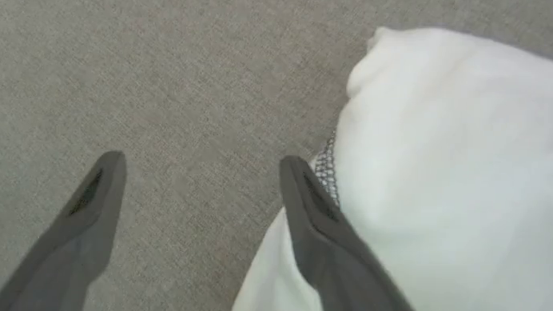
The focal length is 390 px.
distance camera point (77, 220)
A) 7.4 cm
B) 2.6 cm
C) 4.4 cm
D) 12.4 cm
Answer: A
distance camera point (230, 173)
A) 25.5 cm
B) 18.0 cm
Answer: B
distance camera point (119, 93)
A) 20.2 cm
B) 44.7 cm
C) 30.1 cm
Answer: A
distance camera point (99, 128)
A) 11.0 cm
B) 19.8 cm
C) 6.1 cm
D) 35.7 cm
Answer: B
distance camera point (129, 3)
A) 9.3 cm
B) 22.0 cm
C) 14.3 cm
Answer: B
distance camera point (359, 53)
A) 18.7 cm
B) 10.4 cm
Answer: A
